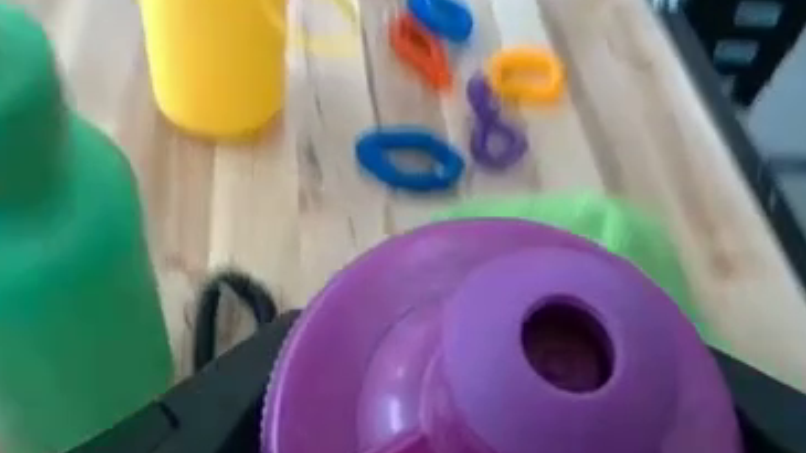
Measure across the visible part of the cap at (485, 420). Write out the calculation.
Real size ~ 4.8 cm
Opposite edges: (263, 420), (736, 420)
Size in pixels = 736 - 263 = 473 px
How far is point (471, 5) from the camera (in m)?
0.512
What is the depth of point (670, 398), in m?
0.063
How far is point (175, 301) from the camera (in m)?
0.330
